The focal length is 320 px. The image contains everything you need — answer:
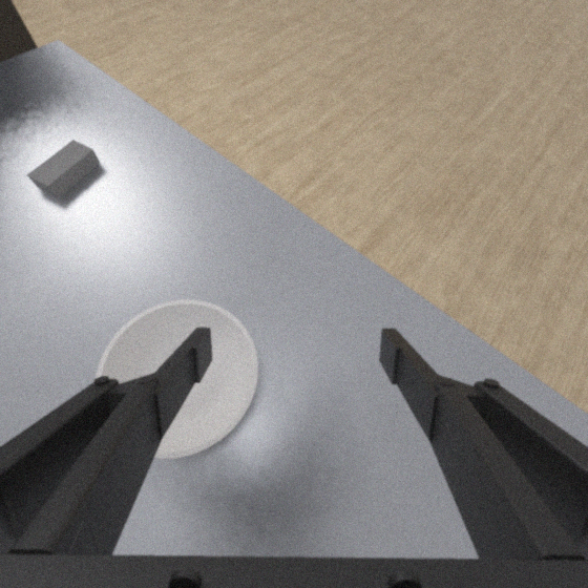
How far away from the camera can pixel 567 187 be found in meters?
1.249

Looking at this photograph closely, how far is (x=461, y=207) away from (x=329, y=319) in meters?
1.117

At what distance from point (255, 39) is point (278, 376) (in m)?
1.777

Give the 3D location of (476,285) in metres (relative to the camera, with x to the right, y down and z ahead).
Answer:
(0.575, -0.028, 1.007)

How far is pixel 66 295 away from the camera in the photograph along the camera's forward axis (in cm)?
23.6

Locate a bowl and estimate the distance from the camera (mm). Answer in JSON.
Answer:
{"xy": [218, 384], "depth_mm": 215}

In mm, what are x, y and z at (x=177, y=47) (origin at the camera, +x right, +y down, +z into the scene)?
(-508, -1078, 1397)

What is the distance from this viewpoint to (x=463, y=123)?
1361 mm

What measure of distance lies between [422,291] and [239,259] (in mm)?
838

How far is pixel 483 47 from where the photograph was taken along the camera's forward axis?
1655 mm

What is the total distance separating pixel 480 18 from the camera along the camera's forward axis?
5.885ft

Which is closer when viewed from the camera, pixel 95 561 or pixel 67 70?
pixel 95 561

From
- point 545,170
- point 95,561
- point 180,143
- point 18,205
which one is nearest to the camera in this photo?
point 95,561

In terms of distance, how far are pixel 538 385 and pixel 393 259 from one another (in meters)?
0.807

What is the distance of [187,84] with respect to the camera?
1295 millimetres

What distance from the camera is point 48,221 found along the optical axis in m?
0.262

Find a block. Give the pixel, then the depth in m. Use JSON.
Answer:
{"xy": [64, 168], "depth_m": 0.269}

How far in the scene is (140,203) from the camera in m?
0.279

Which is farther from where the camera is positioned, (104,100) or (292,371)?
(104,100)
